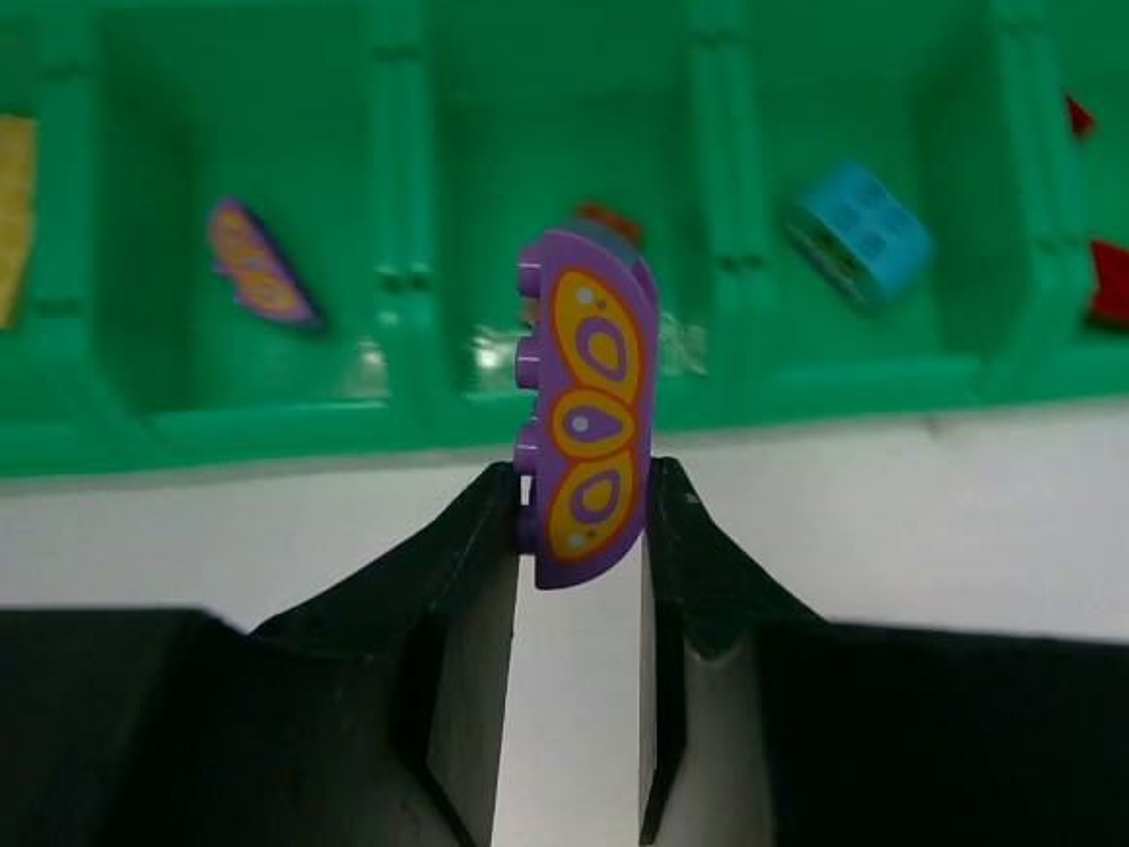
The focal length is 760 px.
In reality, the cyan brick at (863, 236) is 6 centimetres wide.
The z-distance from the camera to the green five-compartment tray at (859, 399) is 32 centimetres.
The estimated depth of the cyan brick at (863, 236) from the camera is 32 centimetres.
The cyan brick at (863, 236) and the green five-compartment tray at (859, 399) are 7 centimetres apart.
